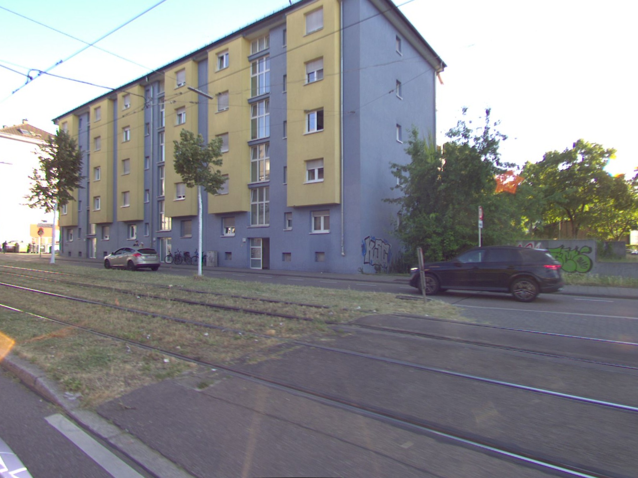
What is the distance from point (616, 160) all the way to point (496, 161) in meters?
29.0

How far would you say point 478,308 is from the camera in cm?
1015

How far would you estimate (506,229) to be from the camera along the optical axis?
18876 millimetres

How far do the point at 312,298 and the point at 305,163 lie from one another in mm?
13514

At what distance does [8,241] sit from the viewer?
2108 inches

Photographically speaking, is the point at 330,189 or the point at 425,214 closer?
the point at 425,214

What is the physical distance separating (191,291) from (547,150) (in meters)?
44.3

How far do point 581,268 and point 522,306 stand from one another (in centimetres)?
208

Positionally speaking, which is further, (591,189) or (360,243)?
(591,189)

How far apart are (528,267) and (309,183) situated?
12.9 meters

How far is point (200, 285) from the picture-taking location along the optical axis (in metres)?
13.4

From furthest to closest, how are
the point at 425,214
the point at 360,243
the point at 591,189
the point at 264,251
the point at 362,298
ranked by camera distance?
the point at 591,189 > the point at 264,251 > the point at 360,243 > the point at 425,214 > the point at 362,298

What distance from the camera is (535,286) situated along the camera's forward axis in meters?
12.0

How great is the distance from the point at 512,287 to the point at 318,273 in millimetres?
11267

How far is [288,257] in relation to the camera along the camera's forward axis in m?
24.3

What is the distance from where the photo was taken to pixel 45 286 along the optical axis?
1212cm

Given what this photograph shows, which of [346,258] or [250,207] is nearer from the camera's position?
[346,258]

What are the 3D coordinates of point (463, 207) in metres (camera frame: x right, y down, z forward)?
(6.84, -1.46, 19.20)

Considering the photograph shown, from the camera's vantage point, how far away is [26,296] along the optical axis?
9869mm

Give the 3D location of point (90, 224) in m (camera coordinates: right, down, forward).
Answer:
(-22.14, -1.42, 37.64)

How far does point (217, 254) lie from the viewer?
90.6ft

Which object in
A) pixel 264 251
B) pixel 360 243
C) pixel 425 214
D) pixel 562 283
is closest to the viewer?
pixel 562 283

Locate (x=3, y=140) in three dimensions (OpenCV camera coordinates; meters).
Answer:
(-43.81, -13.36, 53.34)
